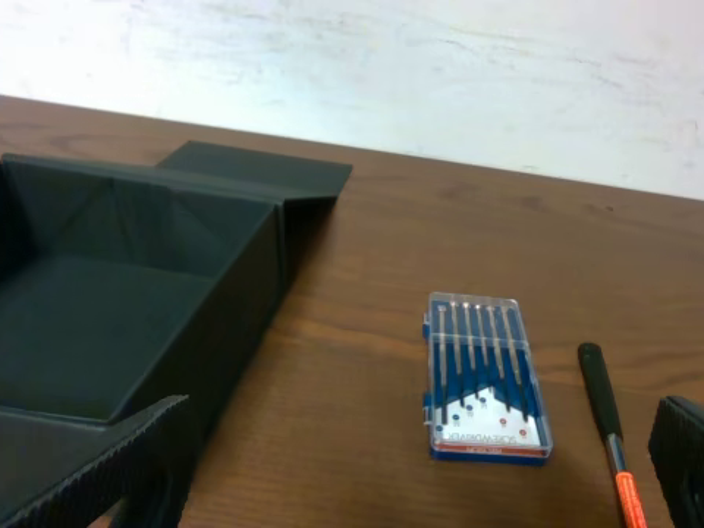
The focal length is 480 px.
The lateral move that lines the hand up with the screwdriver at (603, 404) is 11.8 cm right.
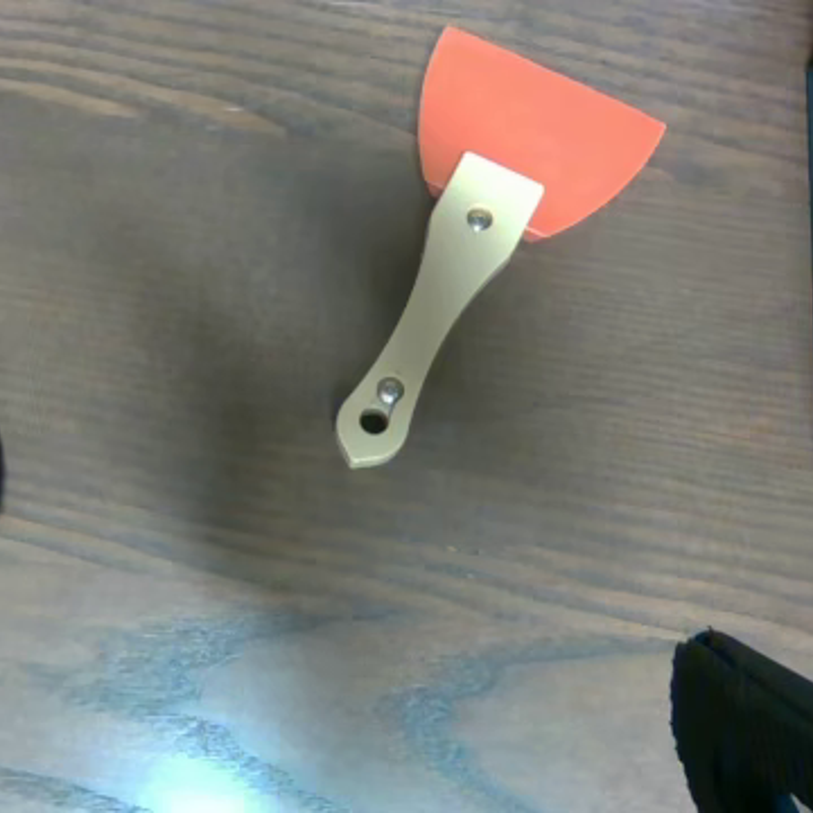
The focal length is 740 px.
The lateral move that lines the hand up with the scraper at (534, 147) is 8.5 cm right.
